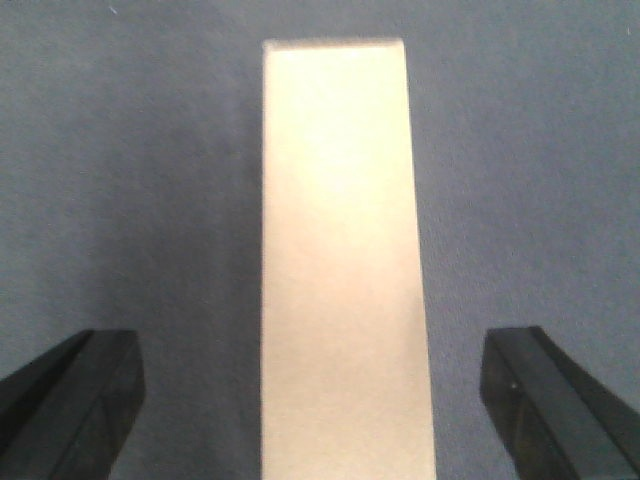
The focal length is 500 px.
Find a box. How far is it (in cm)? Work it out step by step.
Position in the image: (340, 250)
Edges: (262, 260), (419, 260)
Apparent size = 419 - 262 = 157 px
Physical size ~ 5.0 cm
Depth = focal length * physical size / apparent size = 500 * 5.0 / 157 = 15.9 cm
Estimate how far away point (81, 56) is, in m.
0.321
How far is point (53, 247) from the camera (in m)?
0.300
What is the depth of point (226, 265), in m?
0.276
